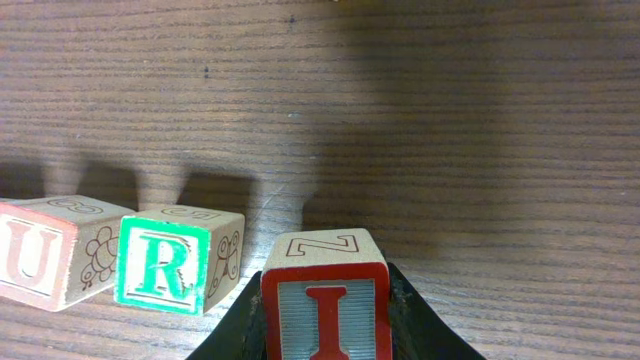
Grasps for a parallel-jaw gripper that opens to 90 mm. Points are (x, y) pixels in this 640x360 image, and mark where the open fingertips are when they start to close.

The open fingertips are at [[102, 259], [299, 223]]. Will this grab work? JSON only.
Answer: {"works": false, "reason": "blocked"}

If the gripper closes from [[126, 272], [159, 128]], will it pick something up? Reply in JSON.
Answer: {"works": false, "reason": "slips"}

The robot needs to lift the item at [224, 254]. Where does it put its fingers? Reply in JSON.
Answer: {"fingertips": [[185, 143], [211, 349]]}

